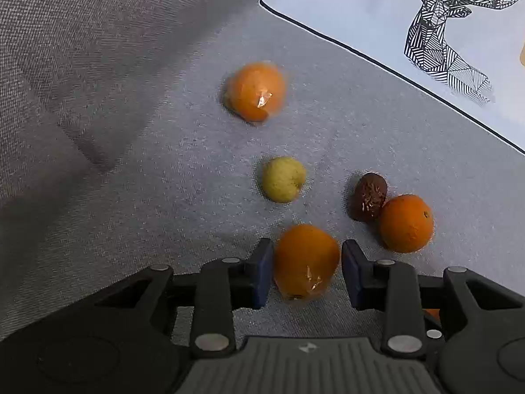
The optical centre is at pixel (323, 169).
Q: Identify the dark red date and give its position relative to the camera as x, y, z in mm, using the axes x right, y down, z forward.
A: (35, 19, 204)
